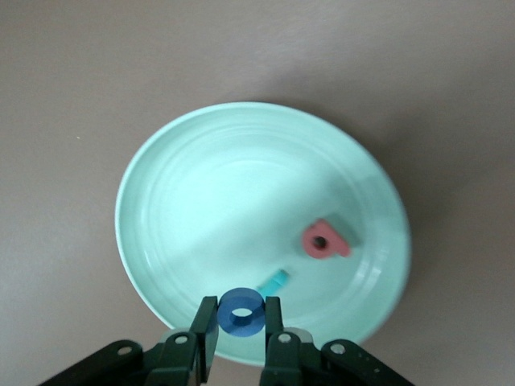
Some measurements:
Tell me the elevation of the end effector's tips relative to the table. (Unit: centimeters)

~7.3 cm

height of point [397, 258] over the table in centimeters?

~1.9 cm

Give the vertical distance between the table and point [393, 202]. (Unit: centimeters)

~2.4 cm

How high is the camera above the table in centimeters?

~20.3 cm

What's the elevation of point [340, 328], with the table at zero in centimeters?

~1.6 cm

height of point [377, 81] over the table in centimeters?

~0.0 cm

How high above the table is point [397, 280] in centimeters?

~2.1 cm

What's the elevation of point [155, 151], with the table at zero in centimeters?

~1.9 cm

